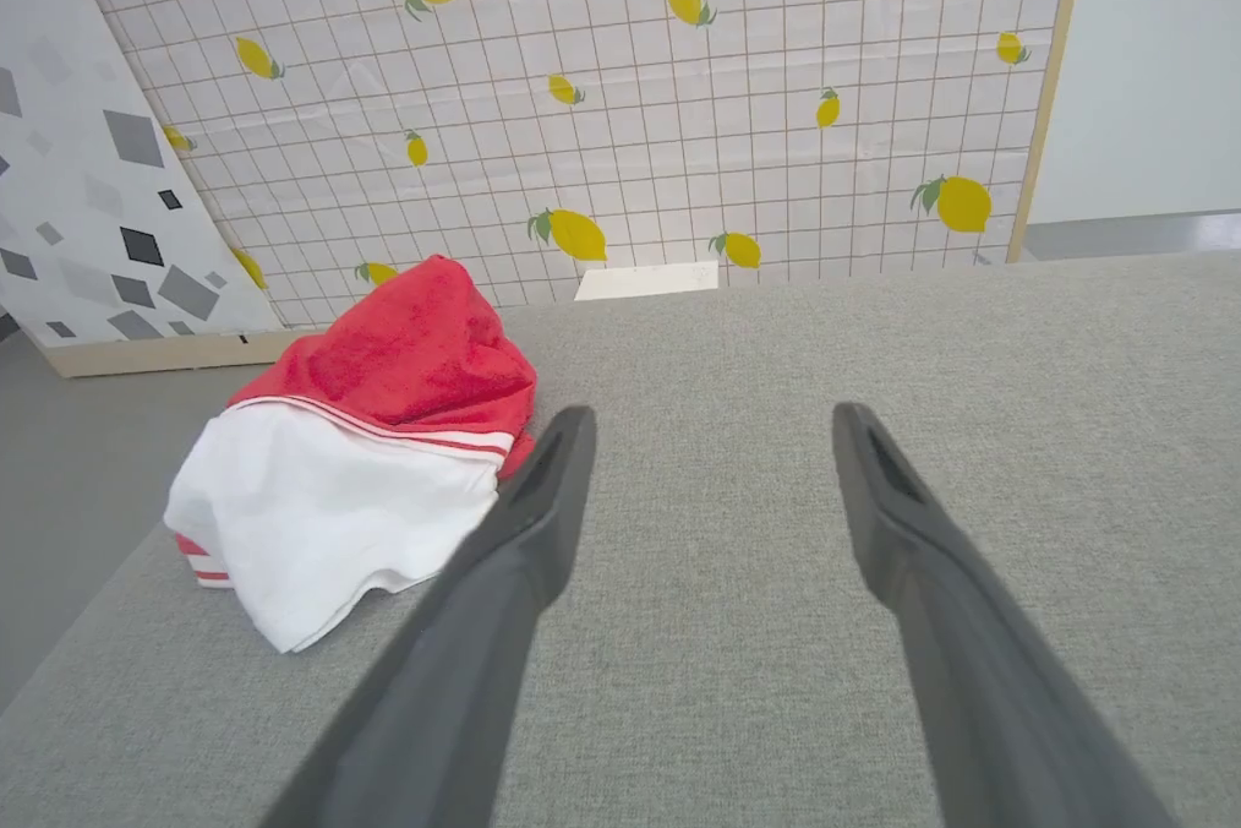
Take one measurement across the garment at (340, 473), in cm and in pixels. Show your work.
Actual size ≈ 18.5 cm
Endpoints: (194, 571), (520, 354)
Apparent size = √((520 − 194)² + (571 − 354)²) = 392 px
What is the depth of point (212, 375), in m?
1.154
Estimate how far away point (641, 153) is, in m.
0.869
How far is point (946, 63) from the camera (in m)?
0.784
